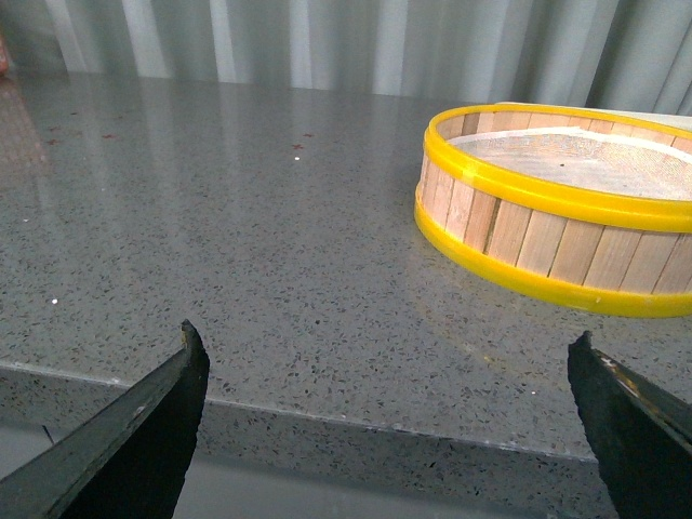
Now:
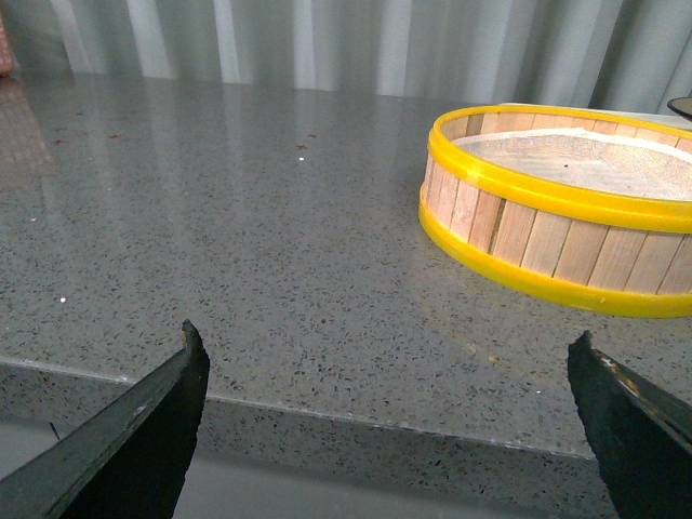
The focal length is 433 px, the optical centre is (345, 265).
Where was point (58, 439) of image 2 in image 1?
[53, 441]
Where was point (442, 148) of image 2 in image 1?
[438, 148]
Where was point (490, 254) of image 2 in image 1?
[485, 254]
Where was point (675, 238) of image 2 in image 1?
[670, 237]
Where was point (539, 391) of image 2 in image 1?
[533, 392]
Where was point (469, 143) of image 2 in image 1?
[465, 142]
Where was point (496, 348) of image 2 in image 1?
[491, 349]
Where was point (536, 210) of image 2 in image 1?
[532, 209]
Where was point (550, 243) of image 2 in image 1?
[546, 243]
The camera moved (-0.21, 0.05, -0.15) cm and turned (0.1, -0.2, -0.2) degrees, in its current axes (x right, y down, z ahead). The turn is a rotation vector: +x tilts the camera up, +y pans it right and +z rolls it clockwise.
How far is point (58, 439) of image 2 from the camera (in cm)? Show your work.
In image 1: (53, 441)
Lens distortion: small
Without the rotation = (53, 441) rotated by (-0.1, 0.2, 0.2) degrees = (54, 440)
Disparity in x = 54 - 58 = -4 px, too small to triangulate
Depth ~ 21.3 cm
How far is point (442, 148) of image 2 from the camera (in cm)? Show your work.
In image 1: (438, 148)
Lens distortion: small
Without the rotation = (438, 148) rotated by (-0.1, 0.2, 0.2) degrees = (440, 149)
Disparity in x = 440 - 442 = -2 px, too small to triangulate
Depth ~ 27.5 cm
